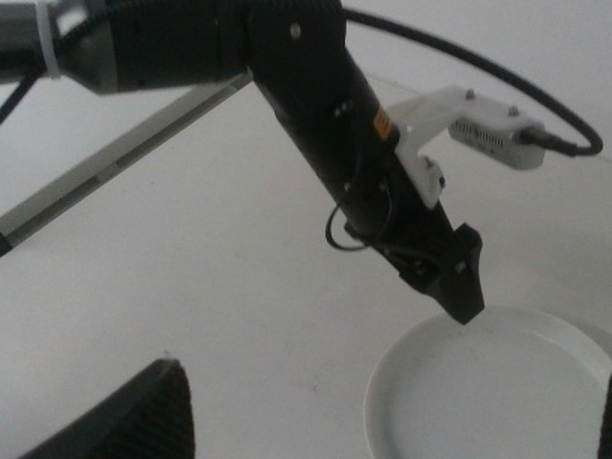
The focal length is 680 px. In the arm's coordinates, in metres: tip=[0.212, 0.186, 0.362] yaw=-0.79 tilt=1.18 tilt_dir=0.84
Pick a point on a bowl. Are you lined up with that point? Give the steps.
Bowl: pixel (497, 396)
Spot straight below the gripper: below the image
Offset right in the image ≈ 0.044 m
Offset up in the image ≈ 0.225 m
Image right, in the arm's axes = (cos(yaw), sin(yaw)) = (cos(-0.79), sin(-0.79)) = (0.704, -0.710)
Image up, in the arm's axes = (-sin(yaw), cos(yaw)) = (0.710, 0.704)
Move = offset right × image right + offset up × image up = 0.044 × (0.704, -0.710) + 0.225 × (0.710, 0.704) = (0.191, 0.127) m
Goal = tip + move = (0.212, 0.186) + (0.191, 0.127) = (0.403, 0.313) m
Distance to move = √(0.191² + 0.127²) = 0.229 m
Lined up (within 0.02 m)? 0.229 ≥ 0.02, so no
